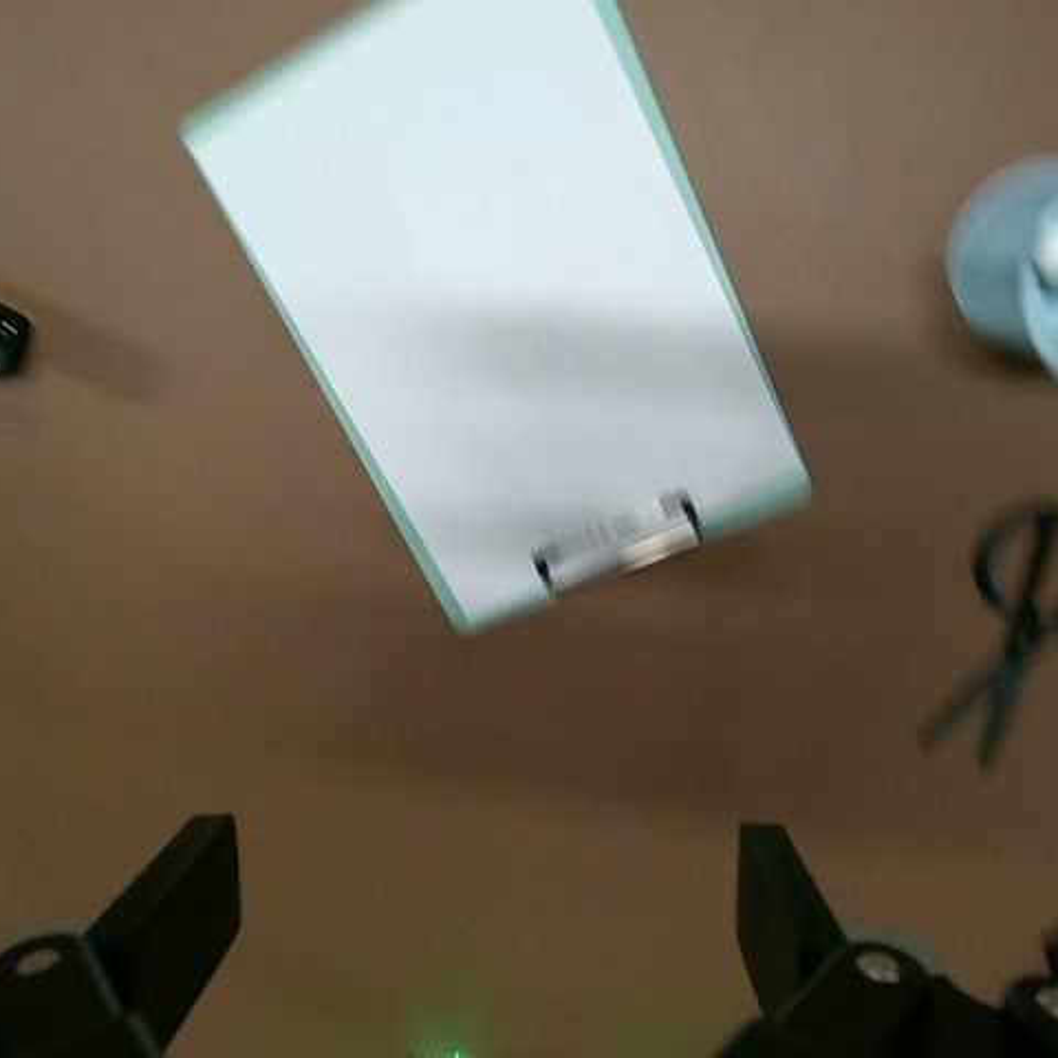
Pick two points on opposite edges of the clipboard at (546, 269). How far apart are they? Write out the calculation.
Actual size ≈ 22.2 cm
Endpoints: (312, 365), (700, 207)
Apparent size = √((700 - 312)² + (365 - 207)²) = 419 px
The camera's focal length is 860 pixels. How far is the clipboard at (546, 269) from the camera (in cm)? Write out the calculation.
Depth = focal length × actual size / apparent size = 860 × 22.2 / 419 = 45.6 cm
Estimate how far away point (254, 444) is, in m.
0.490
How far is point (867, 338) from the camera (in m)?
0.433
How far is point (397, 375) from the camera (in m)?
0.465
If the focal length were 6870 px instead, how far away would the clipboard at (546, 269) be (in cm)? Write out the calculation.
Depth = focal length × actual size / apparent size = 6870 × 22.2 / 419 = 364.0 cm
